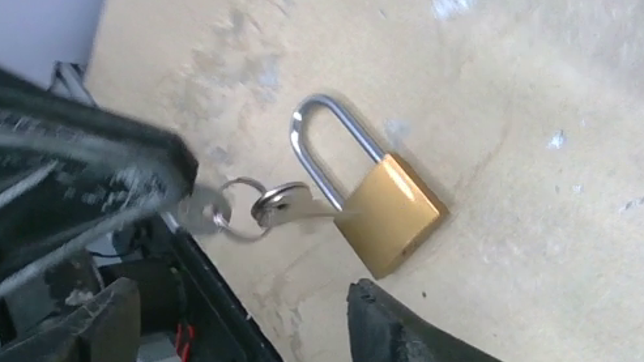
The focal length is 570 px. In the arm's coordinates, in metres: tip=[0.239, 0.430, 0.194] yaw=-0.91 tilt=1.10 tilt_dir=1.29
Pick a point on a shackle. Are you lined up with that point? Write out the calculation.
Shackle: at (318, 101)
Where the gripper would land if lowered straight down: (532, 241)
Offset right in the image ≈ -0.128 m
Offset up in the image ≈ 0.077 m
Image right, in the arm's axes = (cos(yaw), sin(yaw)) = (cos(-0.91), sin(-0.91)) = (0.614, -0.790)
Image up, in the arm's axes = (-sin(yaw), cos(yaw)) = (0.790, 0.614)
Move = offset right × image right + offset up × image up = -0.128 × (0.614, -0.790) + 0.077 × (0.790, 0.614) = (-0.018, 0.148) m
Goal = tip + move = (0.239, 0.430) + (-0.018, 0.148) = (0.221, 0.578) m
Distance to move = √((-0.018)² + 0.148²) = 0.149 m
Lined up (within 0.02 m)? 0.149 ≥ 0.02, so no
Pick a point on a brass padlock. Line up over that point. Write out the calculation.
Brass padlock: at (395, 209)
Where the gripper would land if lowered straight down: (532, 241)
Offset right in the image ≈ -0.065 m
Offset up in the image ≈ 0.013 m
Image right, in the arm's axes = (cos(yaw), sin(yaw)) = (cos(-0.91), sin(-0.91)) = (0.614, -0.790)
Image up, in the arm's axes = (-sin(yaw), cos(yaw)) = (0.790, 0.614)
Move = offset right × image right + offset up × image up = -0.065 × (0.614, -0.790) + 0.013 × (0.790, 0.614) = (-0.030, 0.059) m
Goal = tip + move = (0.239, 0.430) + (-0.030, 0.059) = (0.209, 0.489) m
Distance to move = √((-0.030)² + 0.059²) = 0.066 m
Already lined up (within 0.02 m)? 0.066 ≥ 0.02, so no
